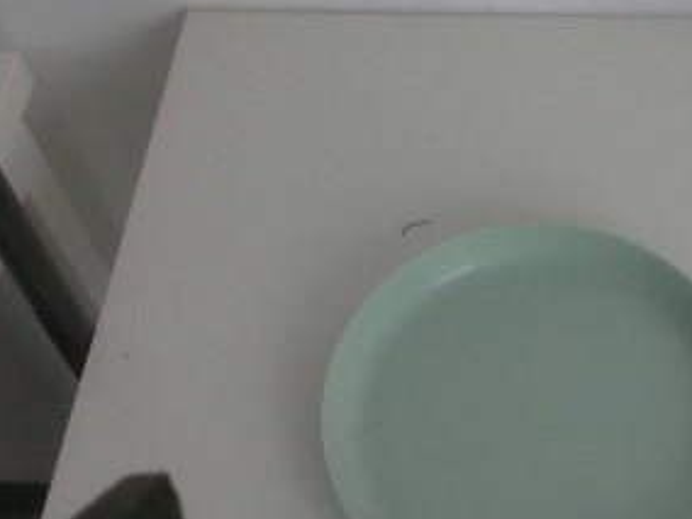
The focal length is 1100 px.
1. What is the depth value of the spot at pixel 35,76 (m)? A rough figure will do. Answer in a sentence.
It's about 0.74 metres away.
2. What is the depth value of the spot at pixel 442,308 (m)? A rough figure will do. Answer in a sentence.
It's about 0.52 metres away.
3. What is the depth value of the spot at pixel 205,264 (m)? A rough figure will do. Answer in a sentence.
It's about 0.57 metres away.
